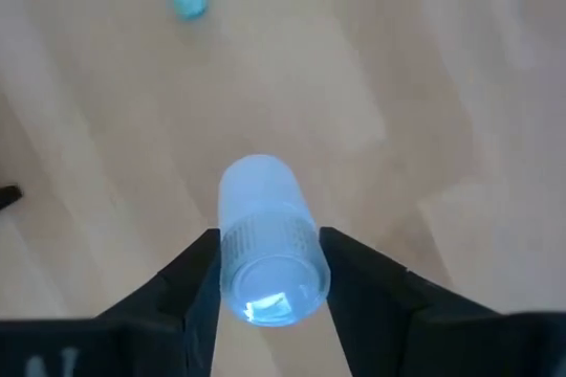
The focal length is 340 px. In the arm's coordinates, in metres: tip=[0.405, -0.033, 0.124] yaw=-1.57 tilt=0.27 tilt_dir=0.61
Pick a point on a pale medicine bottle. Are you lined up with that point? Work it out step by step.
Pale medicine bottle: pixel (262, 241)
Where the gripper would land: (272, 243)
Error right in the picture ~ -0.002 m
Error up in the picture ~ 0.006 m
Picture right, in the arm's axes = (cos(yaw), sin(yaw)) = (cos(-1.57), sin(-1.57)) = (0.001, -1.000)
Picture up, in the arm's axes = (-sin(yaw), cos(yaw)) = (1.000, 0.001)
Move = error right * picture right + error up * picture up = -0.002 * (0.001, -1.000) + 0.006 * (1.000, 0.001) = (0.006, 0.002) m
Goal = tip + move = (0.405, -0.033) + (0.006, 0.002) = (0.411, -0.031) m
Distance to move = sqrt(0.006**2 + 0.002**2) = 0.006 m
Lined up (within 0.02 m)? 0.006 < 0.02, so yes
